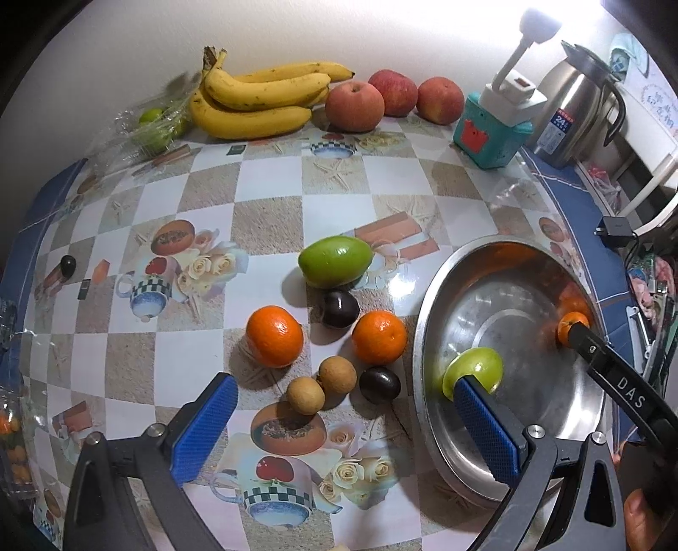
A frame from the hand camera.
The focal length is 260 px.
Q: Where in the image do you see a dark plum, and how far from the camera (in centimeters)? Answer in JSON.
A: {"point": [379, 384], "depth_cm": 16.0}
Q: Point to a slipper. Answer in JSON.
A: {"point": null}
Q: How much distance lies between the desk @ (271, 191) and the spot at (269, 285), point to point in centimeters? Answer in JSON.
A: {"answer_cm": 10.0}
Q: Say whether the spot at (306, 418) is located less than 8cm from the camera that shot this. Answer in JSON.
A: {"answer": false}
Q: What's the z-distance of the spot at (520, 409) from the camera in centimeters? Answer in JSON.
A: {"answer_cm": 17.5}
